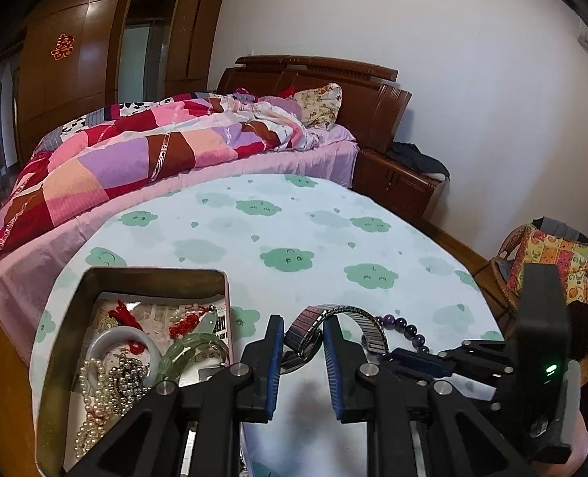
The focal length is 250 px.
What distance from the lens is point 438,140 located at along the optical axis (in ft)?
4.478

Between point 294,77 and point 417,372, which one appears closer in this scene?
point 417,372

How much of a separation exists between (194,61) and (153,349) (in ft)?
11.626

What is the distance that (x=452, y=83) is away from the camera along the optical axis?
112.7 centimetres

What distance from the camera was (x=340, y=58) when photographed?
5.136ft

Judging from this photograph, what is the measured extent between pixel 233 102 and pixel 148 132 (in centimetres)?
77.1

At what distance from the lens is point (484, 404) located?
9.2 cm

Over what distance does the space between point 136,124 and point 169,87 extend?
228.6cm

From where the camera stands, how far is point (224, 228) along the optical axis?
32.9cm

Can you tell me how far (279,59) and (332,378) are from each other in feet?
7.952

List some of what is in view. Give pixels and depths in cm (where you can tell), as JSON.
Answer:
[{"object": "tin box", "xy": [147, 277], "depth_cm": 19.8}, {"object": "bed", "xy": [139, 160], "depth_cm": 66.1}, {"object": "table", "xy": [283, 231], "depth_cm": 34.2}, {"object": "metal watch band", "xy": [306, 322]}]

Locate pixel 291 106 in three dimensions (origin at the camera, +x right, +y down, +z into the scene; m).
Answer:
(-0.019, -0.852, 1.421)

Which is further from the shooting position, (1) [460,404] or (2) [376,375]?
(2) [376,375]

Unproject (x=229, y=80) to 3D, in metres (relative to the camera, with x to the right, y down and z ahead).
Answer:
(-0.703, -1.725, 2.202)

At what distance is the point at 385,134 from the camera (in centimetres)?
139.9

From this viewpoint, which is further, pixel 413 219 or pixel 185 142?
pixel 413 219

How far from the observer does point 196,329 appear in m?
0.192

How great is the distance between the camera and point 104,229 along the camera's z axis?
276mm
